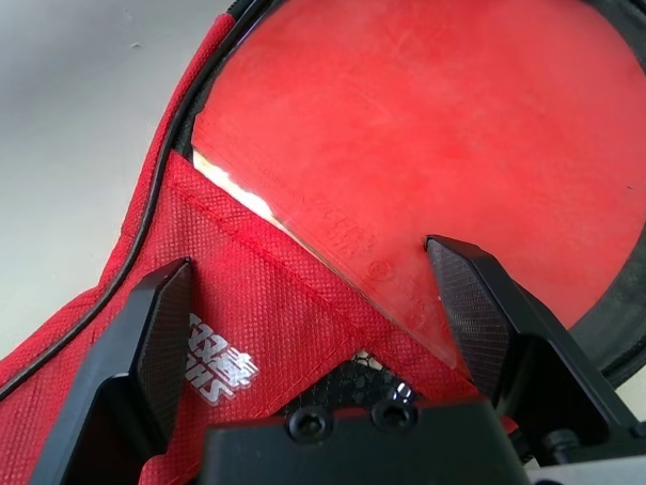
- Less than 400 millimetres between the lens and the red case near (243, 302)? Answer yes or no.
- Yes
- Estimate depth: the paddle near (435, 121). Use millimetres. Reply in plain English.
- About 168 millimetres from the camera.
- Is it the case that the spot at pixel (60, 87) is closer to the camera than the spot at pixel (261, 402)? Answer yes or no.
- No
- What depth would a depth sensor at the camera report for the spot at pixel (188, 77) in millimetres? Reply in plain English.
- About 167 millimetres.
